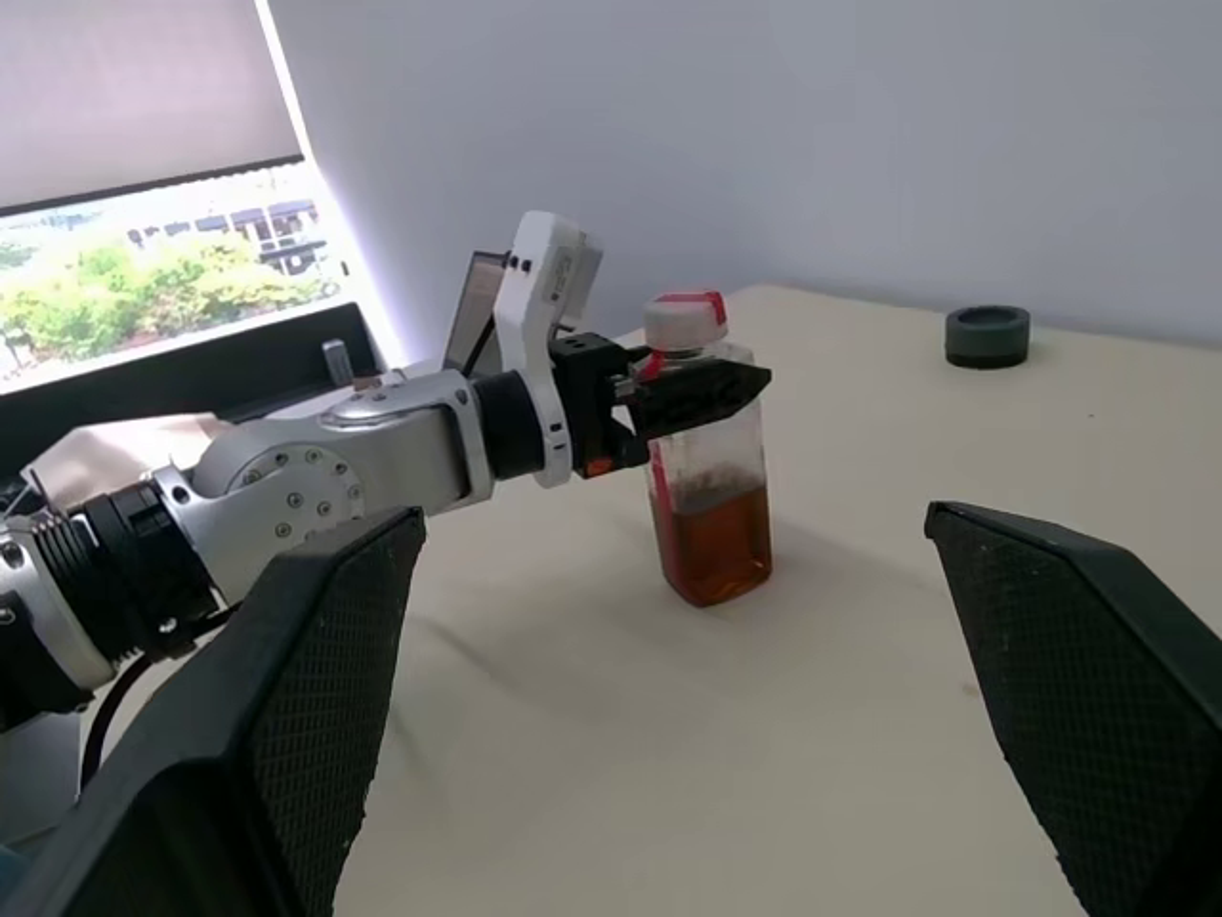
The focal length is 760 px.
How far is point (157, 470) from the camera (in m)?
0.288
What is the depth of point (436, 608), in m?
0.437
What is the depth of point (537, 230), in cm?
32.4
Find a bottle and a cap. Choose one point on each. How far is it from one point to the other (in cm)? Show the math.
Bottle: pixel (707, 472), depth ≈ 36.7 cm
Cap: pixel (680, 319), depth ≈ 35.0 cm
Offset in the image plane ≈ 7.3 cm
Depth offset = 36.7 − 35.0 = 1.7 cm
Distance = √(offset in the image plane² + depth offset²) = √(7.3² + 1.7²) = 7.5 cm
